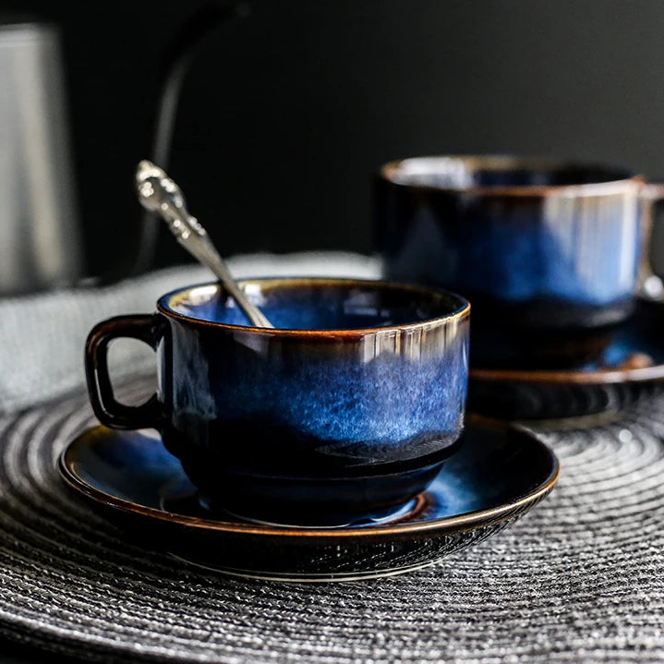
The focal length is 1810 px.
In the actual world, the silver spoon at (189,231) is how far from the ceramic saucer at (310,553) in centimeters? Digits only.

14.2

Between the deep blue ceramic cup at (299,394) and the surface at (373,488), how far is it in centimeters? Digits only.

3.8

How far does the surface at (551,217) lie from the point of view of this shot in centimeters? Digits only.

63.7

Say the depth of the deep blue ceramic cup at (299,394). Answer in centimeters. Digits only.

50.8

